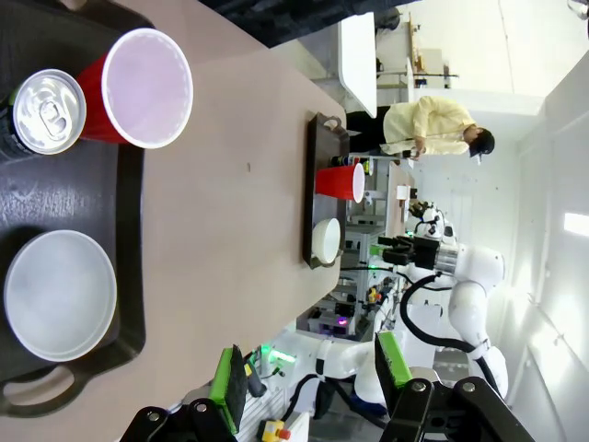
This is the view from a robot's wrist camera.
**Question:** How wide should I open the fingers to get around the cup seen at x=342, y=183? Roughly is fine.
**Answer:** Approximately 8 centimeters.

**Question:** Say which is more distant from the camera: the bowl seen at x=60, y=285 or the cup seen at x=342, y=183.
**Answer:** The cup.

**Question:** How far off is the bowl seen at x=60, y=285 from the cup seen at x=342, y=183? Roughly is fine.
**Answer:** Approximately 65 centimeters.

